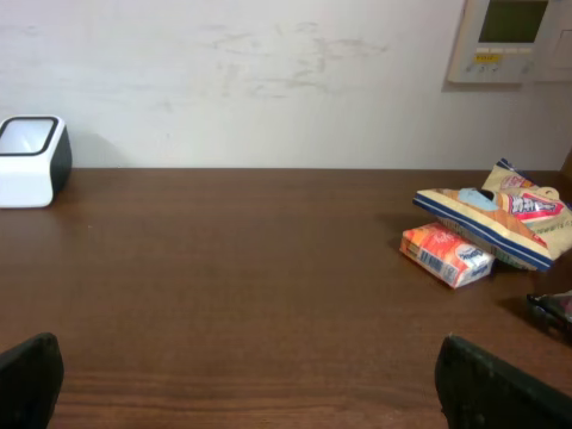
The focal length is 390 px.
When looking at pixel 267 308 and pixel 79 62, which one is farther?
pixel 79 62

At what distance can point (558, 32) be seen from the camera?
0.592 metres

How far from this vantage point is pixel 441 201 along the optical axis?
1.333 feet

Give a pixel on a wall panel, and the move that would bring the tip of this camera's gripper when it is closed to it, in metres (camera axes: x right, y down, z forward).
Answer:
(518,36), offset (0.342, -0.291, 0.492)

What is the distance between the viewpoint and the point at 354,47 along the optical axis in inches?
22.19

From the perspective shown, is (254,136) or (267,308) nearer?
(267,308)

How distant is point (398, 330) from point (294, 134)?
0.363 metres

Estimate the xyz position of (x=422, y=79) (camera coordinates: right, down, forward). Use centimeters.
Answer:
(20.3, -20.3, 60.0)

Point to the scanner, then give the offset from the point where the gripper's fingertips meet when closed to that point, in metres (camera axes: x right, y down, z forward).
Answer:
[25,161], offset (-0.313, -0.101, 0.354)

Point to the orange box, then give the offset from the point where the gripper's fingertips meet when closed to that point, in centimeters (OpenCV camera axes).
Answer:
(447, 256), offset (16.8, 0.7, 30.5)

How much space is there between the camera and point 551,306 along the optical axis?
361mm

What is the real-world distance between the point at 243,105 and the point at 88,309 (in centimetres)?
37.2

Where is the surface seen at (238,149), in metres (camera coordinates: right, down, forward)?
(-0.076, -0.104, 0.614)

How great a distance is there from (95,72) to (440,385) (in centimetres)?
58.6

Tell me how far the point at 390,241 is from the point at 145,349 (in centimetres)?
29.5

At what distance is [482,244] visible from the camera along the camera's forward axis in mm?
402

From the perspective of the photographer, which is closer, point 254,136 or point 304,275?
point 304,275

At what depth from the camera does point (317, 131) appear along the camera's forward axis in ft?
2.024

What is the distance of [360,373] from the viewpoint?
29.9cm

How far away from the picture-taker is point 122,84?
0.542m
